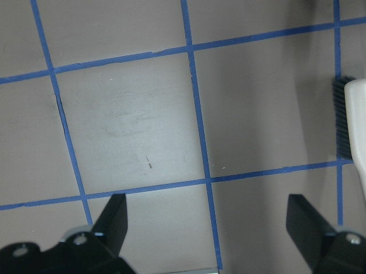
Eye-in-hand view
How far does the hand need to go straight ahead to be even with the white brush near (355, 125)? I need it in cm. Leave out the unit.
27.0

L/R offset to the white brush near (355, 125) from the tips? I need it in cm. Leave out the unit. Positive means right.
+24.4

